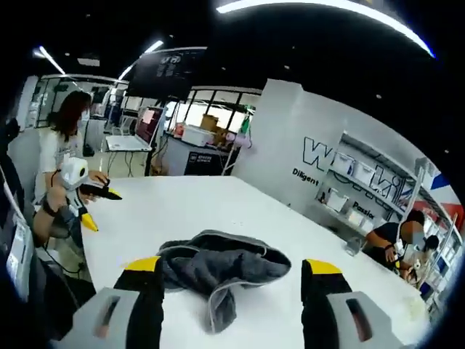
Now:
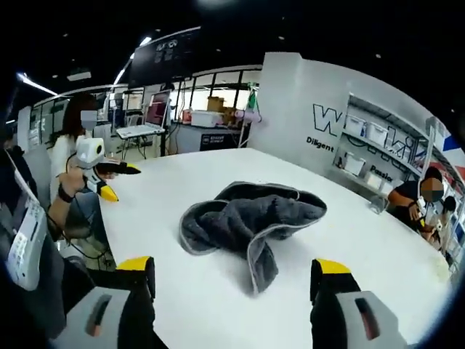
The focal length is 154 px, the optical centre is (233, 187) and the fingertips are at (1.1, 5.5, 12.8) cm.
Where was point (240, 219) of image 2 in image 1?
[207, 269]
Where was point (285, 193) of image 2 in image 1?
[253, 248]
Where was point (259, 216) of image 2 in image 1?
[224, 269]
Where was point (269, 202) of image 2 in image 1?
[236, 256]
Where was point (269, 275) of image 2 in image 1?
[228, 319]
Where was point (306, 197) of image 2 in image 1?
[273, 254]
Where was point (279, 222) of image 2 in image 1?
[242, 278]
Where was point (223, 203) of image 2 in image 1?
[193, 251]
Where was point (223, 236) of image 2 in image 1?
[190, 281]
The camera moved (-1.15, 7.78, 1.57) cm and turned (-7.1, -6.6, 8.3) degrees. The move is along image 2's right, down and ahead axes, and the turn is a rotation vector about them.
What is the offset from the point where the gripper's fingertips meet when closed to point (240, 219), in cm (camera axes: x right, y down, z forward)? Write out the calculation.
In image 1: (207, 269)
Lens distortion: too large to triangulate
Depth by eye ≈ 29.1 cm
Right of the camera = (x − centre x) × depth / focal length = (240 − 233) × 29.1 / 154 = 1.3 cm
Down from the camera = (y − centre y) × depth / focal length = (219 − 187) × 29.1 / 154 = 6.0 cm
From the fingertips = (right, down, depth) − fingertips = (1.3, 6.0, 29.1) − (1.1, 5.5, 12.8) = (0.2, 0.5, 16.3) cm
Would closing now pinch that exact spot? no
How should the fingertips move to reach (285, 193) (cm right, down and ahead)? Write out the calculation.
In image 1: (253, 248)
Lens distortion: too large to triangulate
Depth by eye ≈ 33.1 cm
Right of the camera ≈ 11.8 cm
Down from the camera ≈ 1.4 cm
From the fingertips = (right, down, depth) − fingertips = (11.8, 1.4, 33.1) − (1.1, 5.5, 12.8) = (10.7, -4.1, 20.3) cm
Would closing now pinch that exact spot? no
